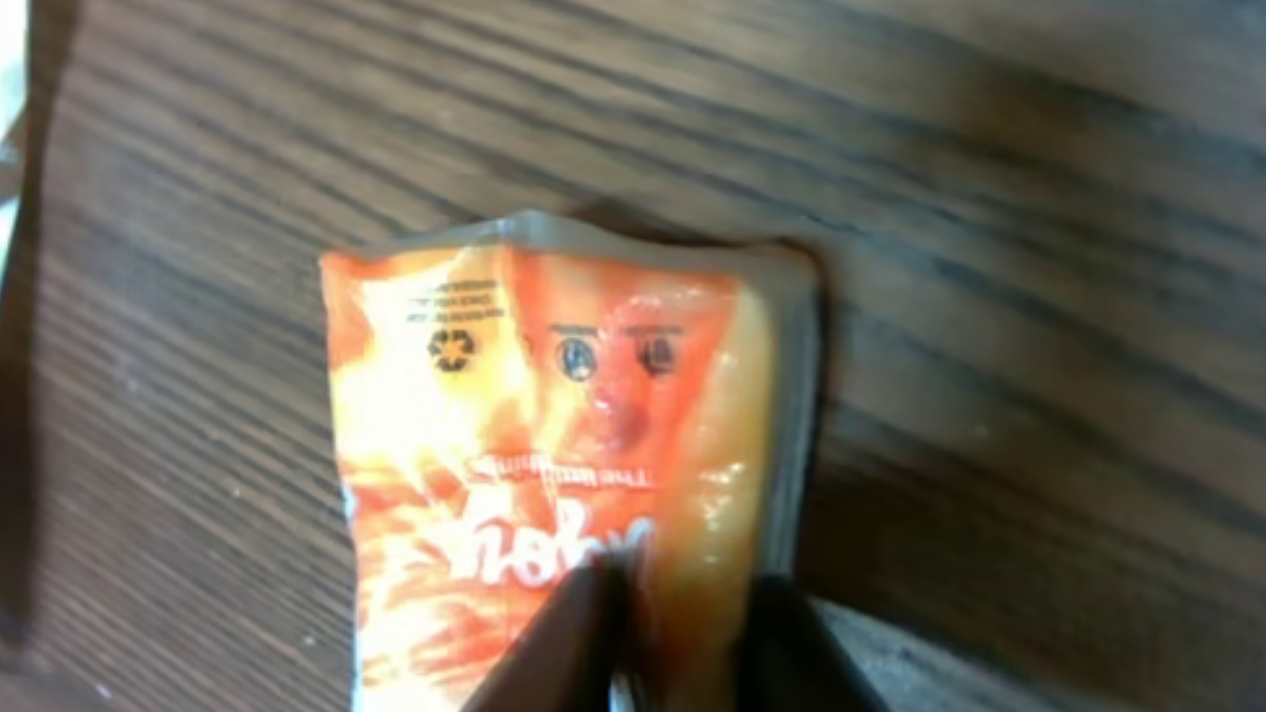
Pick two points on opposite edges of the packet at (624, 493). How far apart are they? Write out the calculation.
Real span ~ 5.4 cm
Endpoints: (346, 495), (798, 492)
Span in the image = sqrt((798 - 346)**2 + (495 - 492)**2) = 452 px
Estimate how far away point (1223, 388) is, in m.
0.08
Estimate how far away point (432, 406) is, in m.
0.10
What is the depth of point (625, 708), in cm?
8.8
